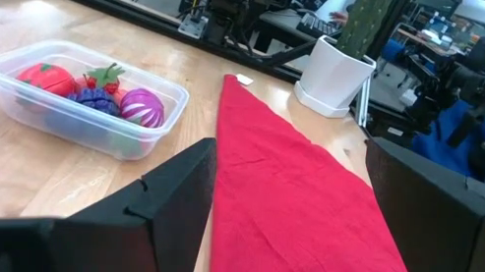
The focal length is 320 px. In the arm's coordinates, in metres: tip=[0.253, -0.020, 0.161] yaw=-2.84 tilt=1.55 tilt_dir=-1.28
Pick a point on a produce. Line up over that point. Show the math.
Produce: pixel (43, 76)
Spot straight below the gripper: below the picture
Gap right in the picture ≈ -0.195 m
Gap up in the picture ≈ 0.197 m
Picture right, in the arm's axes = (cos(yaw), sin(yaw)) = (cos(-2.84), sin(-2.84)) = (-0.955, -0.297)
Picture up, in the arm's axes = (-sin(yaw), cos(yaw)) = (0.297, -0.955)
Move = gap right · picture right + gap up · picture up = -0.195 · (-0.955, -0.297) + 0.197 · (0.297, -0.955) = (0.245, -0.130) m
Target = tip + move = (0.253, -0.020) + (0.245, -0.130) = (0.498, -0.150) m
Length of the move = √(0.245² + (-0.130)²) = 0.277 m
Lined up before the move (within 0.02 m)? 0.277 ≥ 0.02, so no
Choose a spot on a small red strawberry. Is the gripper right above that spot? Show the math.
Small red strawberry: pixel (102, 78)
Spot straight below the gripper: below the picture
Gap right in the picture ≈ -0.156 m
Gap up in the picture ≈ 0.236 m
Picture right, in the arm's axes = (cos(yaw), sin(yaw)) = (cos(-2.84), sin(-2.84)) = (-0.955, -0.297)
Picture up, in the arm's axes = (-sin(yaw), cos(yaw)) = (0.297, -0.955)
Move = gap right · picture right + gap up · picture up = -0.156 · (-0.955, -0.297) + 0.236 · (0.297, -0.955) = (0.219, -0.179) m
Target = tip + move = (0.253, -0.020) + (0.219, -0.179) = (0.472, -0.199) m
Length of the move = √(0.219² + (-0.179)²) = 0.283 m
Lined up (within 0.02 m)? 0.283 ≥ 0.02, so no
